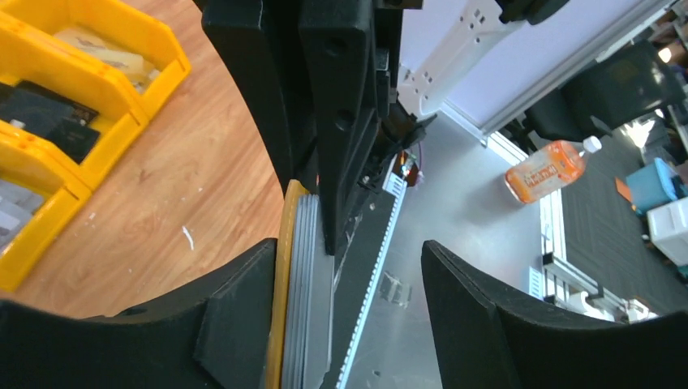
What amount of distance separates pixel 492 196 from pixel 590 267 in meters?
2.144

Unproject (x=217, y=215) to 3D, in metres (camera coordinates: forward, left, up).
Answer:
(0.474, 0.180, -0.024)

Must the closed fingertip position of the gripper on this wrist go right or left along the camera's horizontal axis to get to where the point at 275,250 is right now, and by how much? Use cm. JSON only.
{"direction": "left", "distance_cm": 2.9}

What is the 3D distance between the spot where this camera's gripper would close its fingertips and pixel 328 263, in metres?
0.029

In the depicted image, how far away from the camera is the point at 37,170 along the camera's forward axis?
1.151 ft

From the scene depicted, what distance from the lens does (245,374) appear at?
10.4cm

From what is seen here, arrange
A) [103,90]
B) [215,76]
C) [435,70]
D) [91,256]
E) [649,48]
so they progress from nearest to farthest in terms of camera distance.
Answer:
1. [91,256]
2. [103,90]
3. [435,70]
4. [215,76]
5. [649,48]

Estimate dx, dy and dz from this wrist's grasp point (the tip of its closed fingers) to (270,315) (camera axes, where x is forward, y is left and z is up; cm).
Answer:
(-1.6, 3.0, -2.6)

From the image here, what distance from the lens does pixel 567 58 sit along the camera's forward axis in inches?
28.59

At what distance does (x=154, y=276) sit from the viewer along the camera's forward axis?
40.5 cm

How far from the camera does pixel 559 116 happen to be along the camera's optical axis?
7.349 feet

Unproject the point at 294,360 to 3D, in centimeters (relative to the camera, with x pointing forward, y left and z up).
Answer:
(13.4, 2.2, -6.2)

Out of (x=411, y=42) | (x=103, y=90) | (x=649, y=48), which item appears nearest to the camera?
(x=103, y=90)

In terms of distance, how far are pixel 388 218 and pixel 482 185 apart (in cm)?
31.3

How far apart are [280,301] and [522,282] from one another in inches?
27.92

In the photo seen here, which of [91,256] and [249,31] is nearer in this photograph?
[249,31]

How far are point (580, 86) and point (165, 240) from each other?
2.755 metres

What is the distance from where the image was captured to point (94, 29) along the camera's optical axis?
1.607ft

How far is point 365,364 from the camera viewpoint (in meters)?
0.479

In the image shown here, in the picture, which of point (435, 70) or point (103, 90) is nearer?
point (103, 90)

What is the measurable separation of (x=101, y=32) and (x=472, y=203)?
71.9 cm

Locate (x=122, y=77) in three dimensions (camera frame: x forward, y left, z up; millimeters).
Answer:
(414, 272, 144)

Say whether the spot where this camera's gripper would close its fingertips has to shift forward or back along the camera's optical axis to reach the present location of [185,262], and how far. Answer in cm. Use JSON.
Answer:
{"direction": "forward", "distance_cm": 27.9}

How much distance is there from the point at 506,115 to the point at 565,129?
1.655 metres

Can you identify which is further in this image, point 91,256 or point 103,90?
point 103,90

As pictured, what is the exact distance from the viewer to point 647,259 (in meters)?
2.894

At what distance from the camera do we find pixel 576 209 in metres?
2.688
